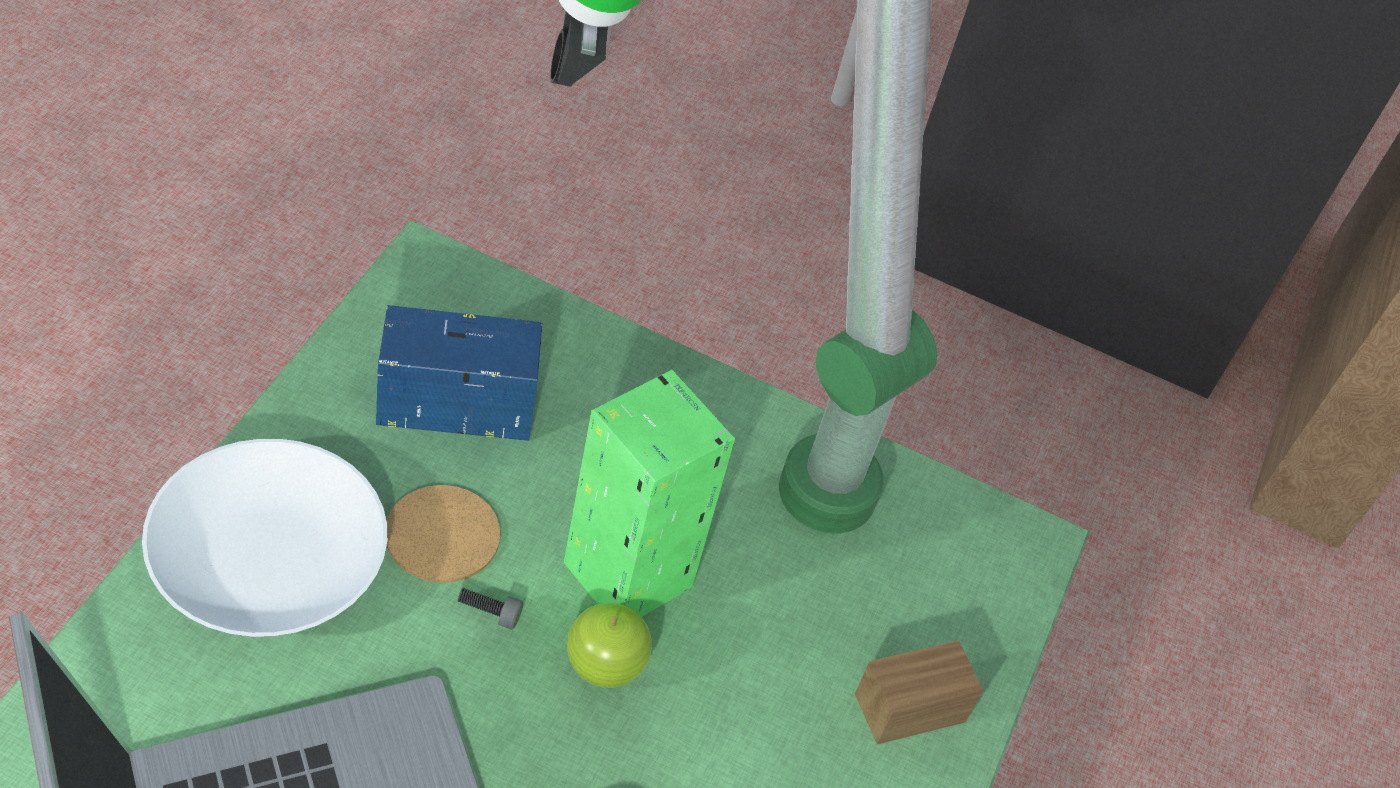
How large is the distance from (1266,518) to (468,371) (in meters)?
1.359

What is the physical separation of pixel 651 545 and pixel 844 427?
186 millimetres

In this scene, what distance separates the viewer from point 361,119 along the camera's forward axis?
254.8 cm

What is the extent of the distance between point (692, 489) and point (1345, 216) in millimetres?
1854

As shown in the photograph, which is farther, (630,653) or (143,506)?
(143,506)

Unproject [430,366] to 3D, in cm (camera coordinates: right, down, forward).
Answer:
(-20.7, -2.1, 137.0)

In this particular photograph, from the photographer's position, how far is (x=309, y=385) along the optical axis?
1.438 metres

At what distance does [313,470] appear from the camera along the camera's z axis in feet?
4.470

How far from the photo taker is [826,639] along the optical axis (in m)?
1.365

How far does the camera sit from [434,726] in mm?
1253

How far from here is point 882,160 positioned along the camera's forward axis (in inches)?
46.64

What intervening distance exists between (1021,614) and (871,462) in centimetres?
16.9

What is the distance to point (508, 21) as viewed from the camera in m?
2.734

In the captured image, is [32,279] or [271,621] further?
[32,279]

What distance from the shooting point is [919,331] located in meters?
1.306

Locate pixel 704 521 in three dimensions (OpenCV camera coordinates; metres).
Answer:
(0.003, 0.093, 1.298)

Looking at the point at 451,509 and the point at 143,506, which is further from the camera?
the point at 143,506
